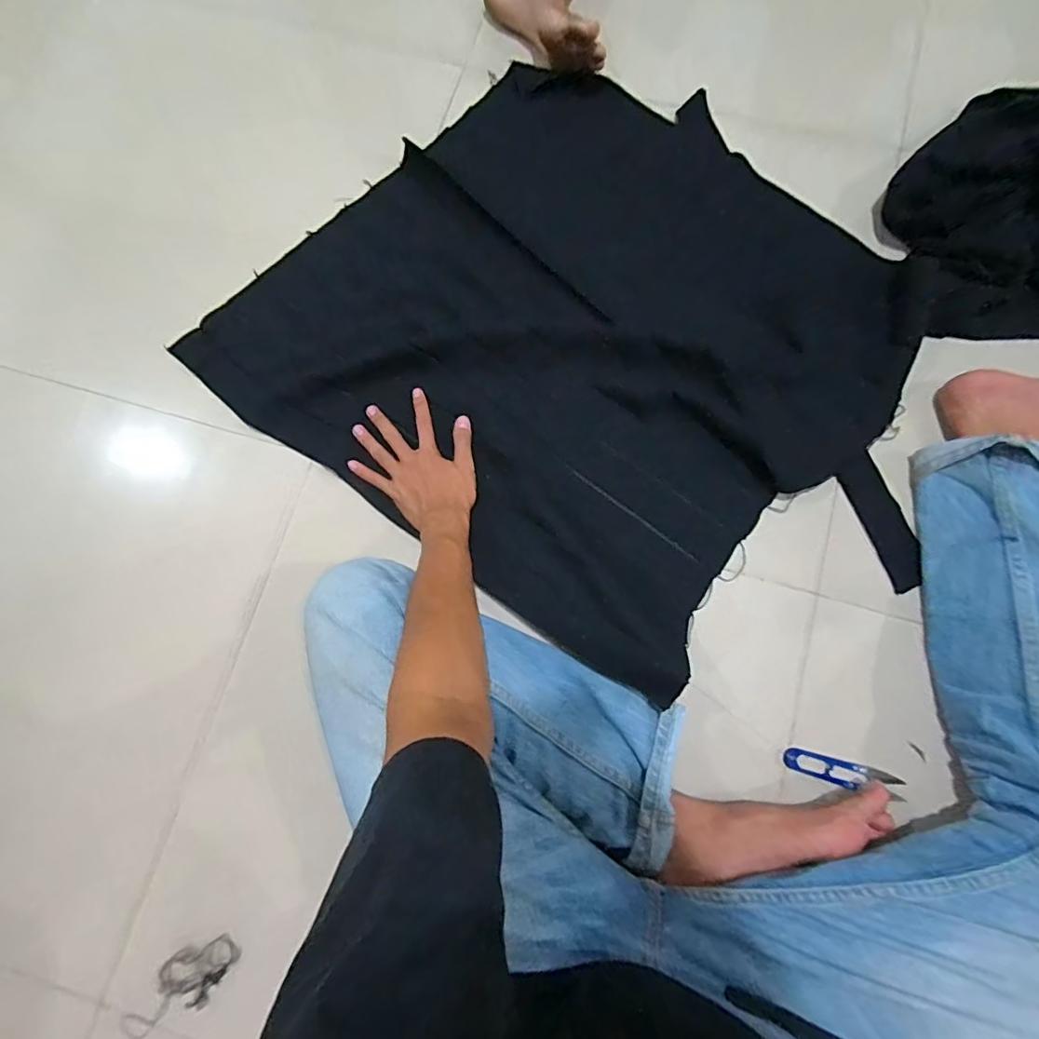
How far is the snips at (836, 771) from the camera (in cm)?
52.7
